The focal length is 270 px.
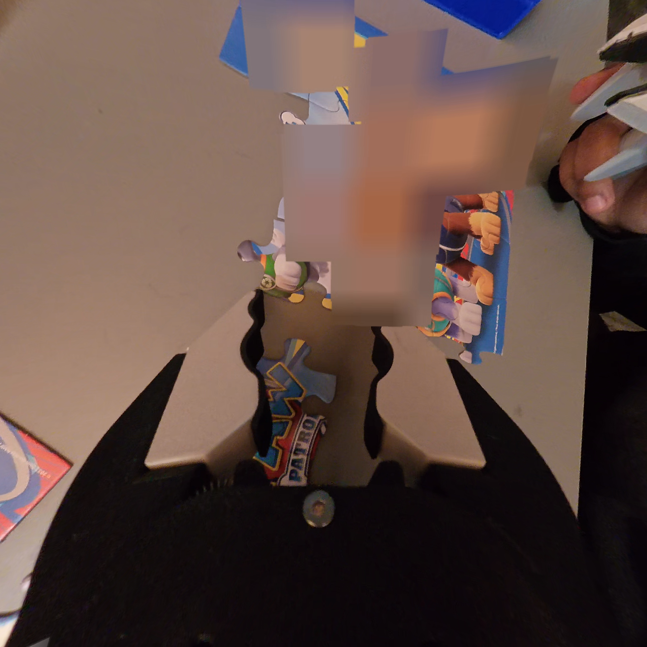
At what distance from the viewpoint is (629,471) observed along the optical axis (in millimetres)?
199

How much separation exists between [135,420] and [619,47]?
21.0 cm

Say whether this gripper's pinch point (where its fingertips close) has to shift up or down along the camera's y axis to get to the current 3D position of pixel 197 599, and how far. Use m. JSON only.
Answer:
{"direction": "down", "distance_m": 0.055}

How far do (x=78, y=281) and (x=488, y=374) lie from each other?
0.245 meters

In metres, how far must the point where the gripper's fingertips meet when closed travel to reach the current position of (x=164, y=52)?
0.170

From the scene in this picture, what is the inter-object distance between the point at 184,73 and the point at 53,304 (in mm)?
148

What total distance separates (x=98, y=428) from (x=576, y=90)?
309 mm

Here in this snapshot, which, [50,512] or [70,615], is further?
[50,512]

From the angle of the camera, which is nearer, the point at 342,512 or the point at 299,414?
the point at 342,512

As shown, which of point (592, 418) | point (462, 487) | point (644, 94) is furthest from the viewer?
point (592, 418)

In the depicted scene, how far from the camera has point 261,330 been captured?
10.5 centimetres

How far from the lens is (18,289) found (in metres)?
0.122

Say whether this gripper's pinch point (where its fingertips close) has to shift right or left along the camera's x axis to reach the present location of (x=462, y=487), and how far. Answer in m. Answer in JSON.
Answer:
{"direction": "right", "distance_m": 0.029}

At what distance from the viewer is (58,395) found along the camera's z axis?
0.395 ft

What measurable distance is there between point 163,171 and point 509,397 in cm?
25.9

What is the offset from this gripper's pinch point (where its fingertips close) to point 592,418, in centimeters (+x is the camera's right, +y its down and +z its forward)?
(23.0, 9.5, 8.0)

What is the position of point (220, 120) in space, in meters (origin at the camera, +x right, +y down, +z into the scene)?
(-0.061, -0.120, 0.161)

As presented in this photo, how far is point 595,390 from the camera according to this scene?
24.4 cm

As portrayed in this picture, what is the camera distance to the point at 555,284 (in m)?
0.221

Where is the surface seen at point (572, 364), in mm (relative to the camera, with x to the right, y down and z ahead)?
(195, 32, 212)

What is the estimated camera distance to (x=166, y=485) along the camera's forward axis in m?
0.057

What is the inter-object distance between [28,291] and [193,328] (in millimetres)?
71

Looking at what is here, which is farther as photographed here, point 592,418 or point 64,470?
point 592,418

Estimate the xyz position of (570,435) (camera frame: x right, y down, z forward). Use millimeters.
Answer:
(182, 82, 200)

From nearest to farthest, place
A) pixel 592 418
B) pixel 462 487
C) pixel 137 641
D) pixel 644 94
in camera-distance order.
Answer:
1. pixel 137 641
2. pixel 462 487
3. pixel 644 94
4. pixel 592 418

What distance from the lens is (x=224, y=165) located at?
15.8 cm

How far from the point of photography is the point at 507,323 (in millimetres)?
200
